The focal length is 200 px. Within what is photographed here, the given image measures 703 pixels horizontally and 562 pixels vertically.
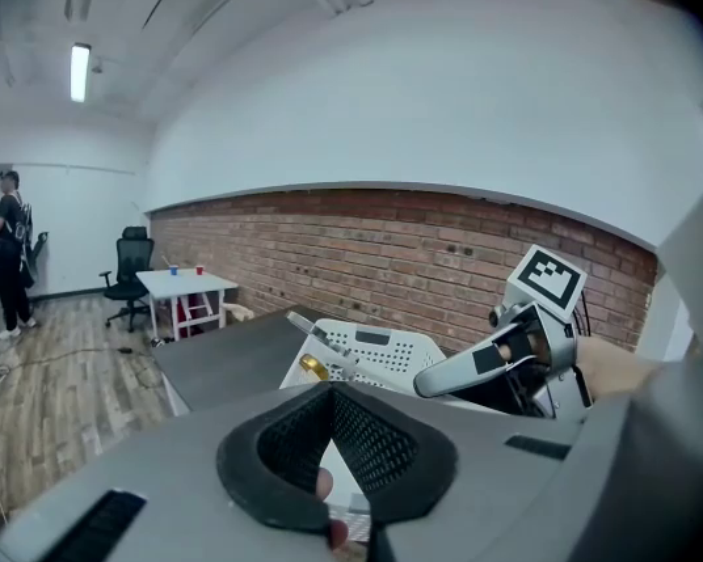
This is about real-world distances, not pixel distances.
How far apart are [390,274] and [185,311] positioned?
1.30 meters

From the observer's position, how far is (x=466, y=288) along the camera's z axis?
81.2 centimetres

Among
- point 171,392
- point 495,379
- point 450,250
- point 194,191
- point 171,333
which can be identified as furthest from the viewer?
point 171,333

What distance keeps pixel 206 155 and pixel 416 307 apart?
199.0 centimetres

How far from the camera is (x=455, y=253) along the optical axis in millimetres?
817

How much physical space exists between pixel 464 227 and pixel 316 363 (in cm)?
83.4

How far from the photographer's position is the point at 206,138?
127.5cm

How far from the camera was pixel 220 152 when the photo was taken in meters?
1.19

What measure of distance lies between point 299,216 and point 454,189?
0.82 meters

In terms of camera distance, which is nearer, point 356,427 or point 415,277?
point 356,427

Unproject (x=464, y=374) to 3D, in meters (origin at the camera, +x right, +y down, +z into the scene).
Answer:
(0.098, 0.078, 0.150)

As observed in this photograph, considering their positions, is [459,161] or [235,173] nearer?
[459,161]

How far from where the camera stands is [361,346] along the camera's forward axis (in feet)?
1.45

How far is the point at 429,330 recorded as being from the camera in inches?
34.87

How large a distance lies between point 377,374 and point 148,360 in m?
2.09

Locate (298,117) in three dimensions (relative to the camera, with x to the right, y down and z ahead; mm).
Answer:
(-271, -918, 894)

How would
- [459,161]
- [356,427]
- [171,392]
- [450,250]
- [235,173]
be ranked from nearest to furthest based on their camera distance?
[356,427]
[171,392]
[459,161]
[450,250]
[235,173]

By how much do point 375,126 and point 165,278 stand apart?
1722 millimetres

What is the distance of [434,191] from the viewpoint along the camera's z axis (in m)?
0.82

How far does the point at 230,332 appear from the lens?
2.188 ft

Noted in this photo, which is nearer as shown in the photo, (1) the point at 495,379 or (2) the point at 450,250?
(1) the point at 495,379

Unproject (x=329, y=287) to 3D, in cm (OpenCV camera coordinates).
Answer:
(-11.7, 3.6, 107.1)

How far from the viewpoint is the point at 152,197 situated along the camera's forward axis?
1978mm
